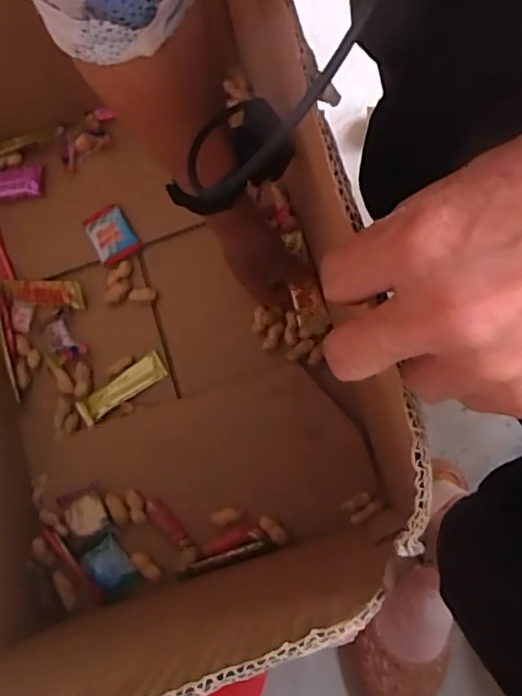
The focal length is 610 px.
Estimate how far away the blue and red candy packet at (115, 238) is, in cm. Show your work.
Opposite edges: (99, 211), (125, 259)
True span ≈ 6.0 cm
Span in the image = √((125 - 99)² + (259 - 211)²) = 55 px
Distance = focal length × true span / span in the image = 610 × 6.0 / 55 = 66.5 cm
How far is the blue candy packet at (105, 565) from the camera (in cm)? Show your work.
Opposite edges: (86, 538), (122, 593)
True span ≈ 6.5 cm
Span in the image = √((122 - 86)² + (593 - 538)²) = 66 px
Distance = focal length × true span / span in the image = 610 × 6.5 / 66 = 60.1 cm
